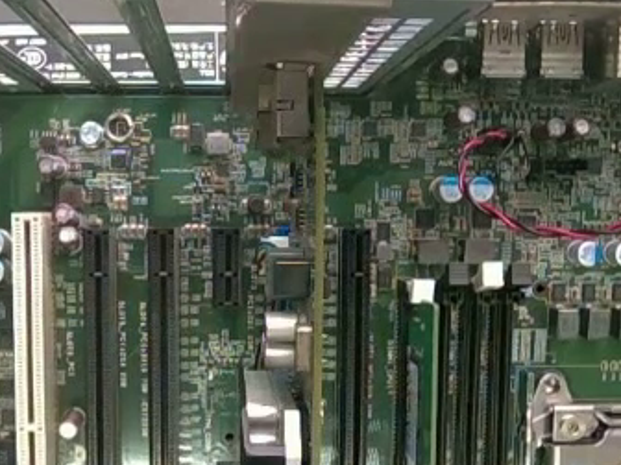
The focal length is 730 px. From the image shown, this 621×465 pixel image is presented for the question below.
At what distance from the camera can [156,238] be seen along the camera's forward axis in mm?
229

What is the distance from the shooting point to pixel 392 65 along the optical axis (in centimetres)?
19.3

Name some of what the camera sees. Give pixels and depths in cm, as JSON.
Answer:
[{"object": "green motherboard", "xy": [206, 179], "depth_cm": 23.3}]

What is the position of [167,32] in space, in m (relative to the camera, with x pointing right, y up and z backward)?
(-0.032, 0.044, -0.160)

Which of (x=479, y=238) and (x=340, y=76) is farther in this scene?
(x=479, y=238)

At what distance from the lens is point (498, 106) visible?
24.1 cm

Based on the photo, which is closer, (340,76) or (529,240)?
(340,76)

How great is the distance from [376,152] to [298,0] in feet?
0.386

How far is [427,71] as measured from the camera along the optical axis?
0.239 m

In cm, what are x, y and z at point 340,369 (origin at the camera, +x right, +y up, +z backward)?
(1.0, -4.5, -23.8)

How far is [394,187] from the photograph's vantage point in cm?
24.0

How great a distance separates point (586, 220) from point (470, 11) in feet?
0.424

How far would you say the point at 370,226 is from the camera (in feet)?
0.787

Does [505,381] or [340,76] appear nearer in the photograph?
[340,76]

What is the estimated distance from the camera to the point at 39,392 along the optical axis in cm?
21.8

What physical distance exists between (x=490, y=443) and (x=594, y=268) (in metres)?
0.067

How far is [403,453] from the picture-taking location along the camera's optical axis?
24.2cm

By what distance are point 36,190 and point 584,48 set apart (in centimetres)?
17.5
